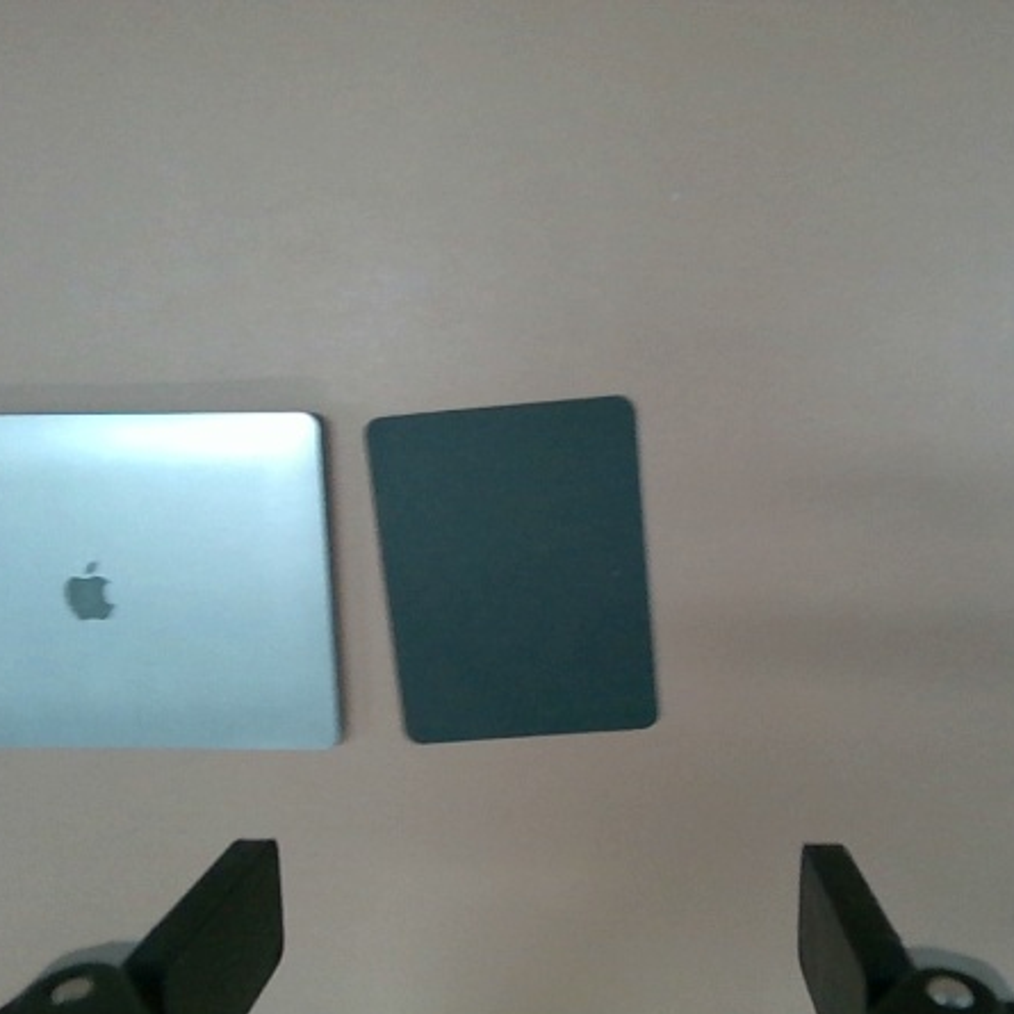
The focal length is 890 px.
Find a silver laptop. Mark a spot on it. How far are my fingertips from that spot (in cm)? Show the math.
Where the fingertips would meet: at (539, 890), depth ~ 16.4 cm
Silver laptop: at (83, 579), depth ~ 54.6 cm
Forward = object depth - fingertip depth = 54.6 - 16.4 = 38.2 cm
Right of the fingertips ~ -30.8 cm
Down from the fingertips ~ -4.8 cm
Distance = sqrt(forward**2 + right**2 + down**2) = sqrt(38.2**2 + (-30.8)**2 + (-4.8)**2) = 49.3 cm
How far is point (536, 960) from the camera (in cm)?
59.6
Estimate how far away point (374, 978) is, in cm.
60.1
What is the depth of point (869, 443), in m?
0.53
